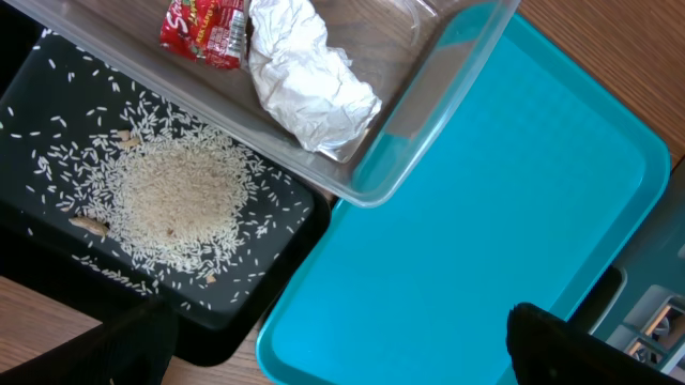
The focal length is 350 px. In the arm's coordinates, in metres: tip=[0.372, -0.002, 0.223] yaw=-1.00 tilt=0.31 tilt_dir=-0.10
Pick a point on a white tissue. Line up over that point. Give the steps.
White tissue: at (319, 102)
Where the gripper would land: (294, 177)
Error right in the image ≈ 0.016 m
Error up in the image ≈ 0.064 m
Image right, in the arm's axes = (cos(yaw), sin(yaw)) = (cos(-1.00), sin(-1.00)) = (0.540, -0.841)
Image up, in the arm's axes = (-sin(yaw), cos(yaw)) = (0.841, 0.540)
Move = error right × image right + error up × image up = 0.016 × (0.540, -0.841) + 0.064 × (0.841, 0.540) = (0.062, 0.021) m
New position = tip + move = (0.372, -0.002) + (0.062, 0.021) = (0.434, 0.019) m
Distance to move = √(0.062² + 0.021²) = 0.065 m
Lined up before the move (within 0.02 m)? 0.065 ≥ 0.02, so no
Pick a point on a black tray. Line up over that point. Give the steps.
Black tray: at (44, 96)
Where the gripper would land: (294, 177)
Error right in the image ≈ -0.190 m
Error up in the image ≈ 0.067 m
Image right, in the arm's axes = (cos(yaw), sin(yaw)) = (cos(-1.00), sin(-1.00)) = (0.540, -0.841)
Image up, in the arm's axes = (-sin(yaw), cos(yaw)) = (0.841, 0.540)
Move = error right × image right + error up × image up = -0.190 × (0.540, -0.841) + 0.067 × (0.841, 0.540) = (-0.046, 0.196) m
New position = tip + move = (0.372, -0.002) + (-0.046, 0.196) = (0.326, 0.194) m
Distance to move = √((-0.046)² + 0.196²) = 0.201 m
Lined up before the move (within 0.02 m)? 0.201 ≥ 0.02, so no
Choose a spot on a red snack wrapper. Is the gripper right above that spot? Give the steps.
Red snack wrapper: at (203, 27)
Where the gripper would land: (294, 177)
Error right in the image ≈ -0.066 m
Error up in the image ≈ 0.119 m
Image right, in the arm's axes = (cos(yaw), sin(yaw)) = (cos(-1.00), sin(-1.00)) = (0.540, -0.841)
Image up, in the arm's axes = (-sin(yaw), cos(yaw)) = (0.841, 0.540)
Move = error right × image right + error up × image up = -0.066 × (0.540, -0.841) + 0.119 × (0.841, 0.540) = (0.064, 0.120) m
New position = tip + move = (0.372, -0.002) + (0.064, 0.120) = (0.436, 0.118) m
Distance to move = √(0.064² + 0.120²) = 0.136 m
Lined up (within 0.02 m)? 0.136 ≥ 0.02, so no
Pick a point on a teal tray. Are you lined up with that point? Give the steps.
Teal tray: at (505, 225)
Where the gripper would land: (294, 177)
Error right in the image ≈ 0.218 m
Error up in the image ≈ -0.056 m
Image right, in the arm's axes = (cos(yaw), sin(yaw)) = (cos(-1.00), sin(-1.00)) = (0.540, -0.841)
Image up, in the arm's axes = (-sin(yaw), cos(yaw)) = (0.841, 0.540)
Move = error right × image right + error up × image up = 0.218 × (0.540, -0.841) + (-0.056) × (0.841, 0.540) = (0.071, -0.214) m
New position = tip + move = (0.372, -0.002) + (0.071, -0.214) = (0.443, -0.216) m
Distance to move = √(0.071² + (-0.214)²) = 0.225 m
Lined up (within 0.02 m)? 0.225 ≥ 0.02, so no
